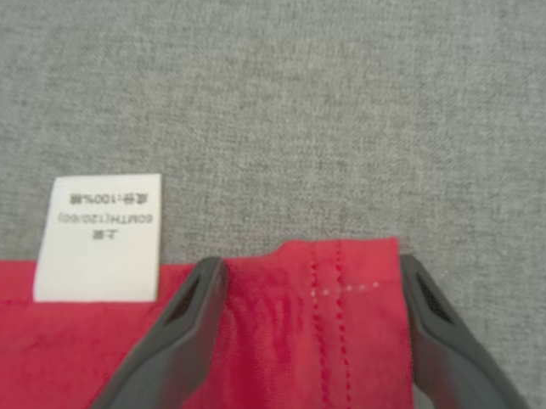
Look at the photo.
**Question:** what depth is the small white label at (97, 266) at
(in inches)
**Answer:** 3.5 inches

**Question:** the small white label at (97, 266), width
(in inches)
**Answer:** 1.0 inches

